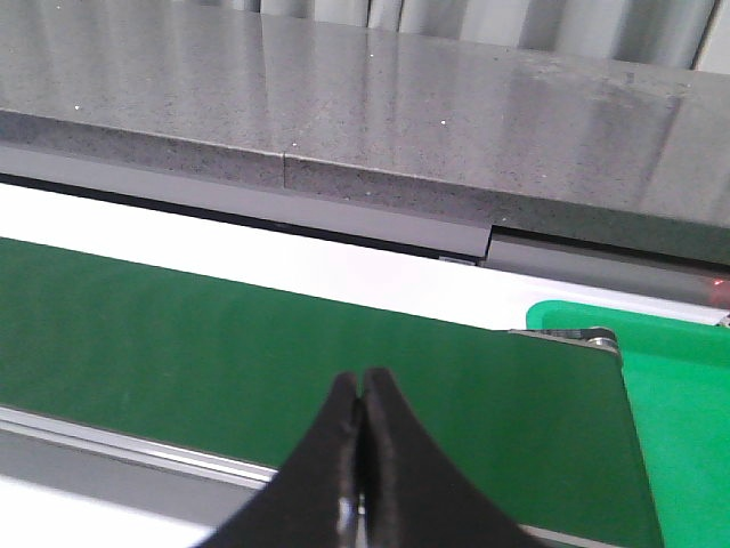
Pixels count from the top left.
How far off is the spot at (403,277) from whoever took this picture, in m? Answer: That's 0.57 m.
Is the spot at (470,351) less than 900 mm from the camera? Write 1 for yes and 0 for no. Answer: 1
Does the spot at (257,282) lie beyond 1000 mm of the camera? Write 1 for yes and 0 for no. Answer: 0
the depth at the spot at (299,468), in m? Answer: That's 0.08 m.
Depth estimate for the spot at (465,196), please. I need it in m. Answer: It's roughly 0.55 m from the lens.
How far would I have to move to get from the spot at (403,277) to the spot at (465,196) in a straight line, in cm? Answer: About 10 cm, straight-line.
